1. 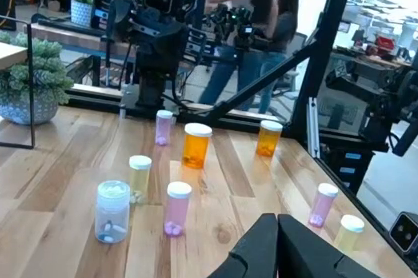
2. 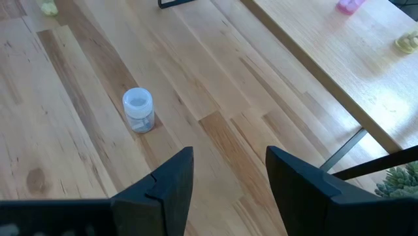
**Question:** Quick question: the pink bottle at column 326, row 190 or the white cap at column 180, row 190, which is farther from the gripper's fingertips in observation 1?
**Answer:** pink bottle

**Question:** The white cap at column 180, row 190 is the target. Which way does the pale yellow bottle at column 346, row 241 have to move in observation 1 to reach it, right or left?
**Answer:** left

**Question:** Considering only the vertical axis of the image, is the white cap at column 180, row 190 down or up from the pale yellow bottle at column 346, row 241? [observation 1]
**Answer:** up

